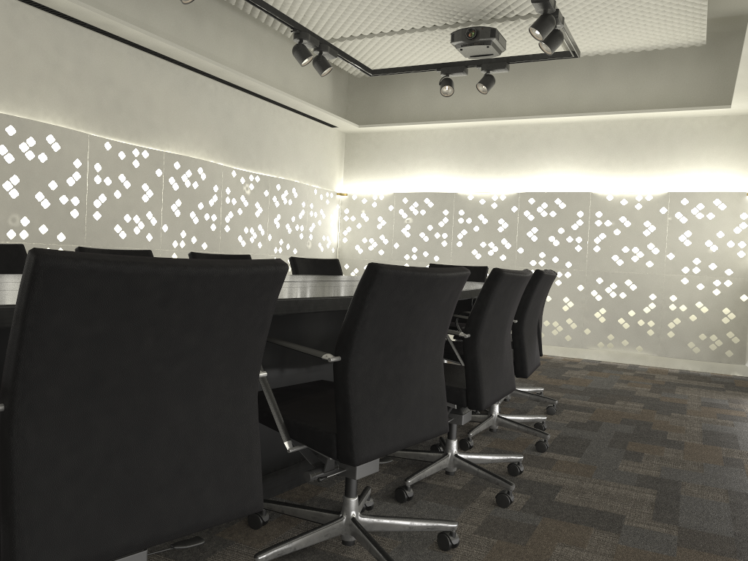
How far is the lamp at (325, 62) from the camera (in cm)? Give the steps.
Edge pixels: (331, 49), (319, 75)
Actual size ≈ 17.9 cm
Size in the image = √((331 − 319)² + (75 − 49)²) = 29 px
Focal length ≈ 650 px
Depth = focal length × actual size ÷ size in the image = 650 × 17.9 ÷ 29 = 401.2 cm
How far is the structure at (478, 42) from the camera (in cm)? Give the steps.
Edge pixels: (451, 44), (506, 40)
Actual size ≈ 38.8 cm
Size in the image = √((506 − 451)² + (44 − 40)²) = 55 px
Depth = focal length × actual size ÷ size in the image = 650 × 38.8 ÷ 55 = 458.5 cm
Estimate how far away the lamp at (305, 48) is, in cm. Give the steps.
Edge pixels: (302, 31), (302, 66)
Actual size ≈ 20.7 cm
Size in the image = 66 − 31 = 35 px
Depth = focal length × actual size ÷ size in the image = 650 × 20.7 ÷ 35 = 384.4 cm
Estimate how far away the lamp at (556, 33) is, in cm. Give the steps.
Edge pixels: (562, 15), (545, 53)
Actual size ≈ 21.7 cm
Size in the image = √((562 − 545)² + (53 − 15)²) = 42 px
Depth = focal length × actual size ÷ size in the image = 650 × 21.7 ÷ 42 = 335.8 cm
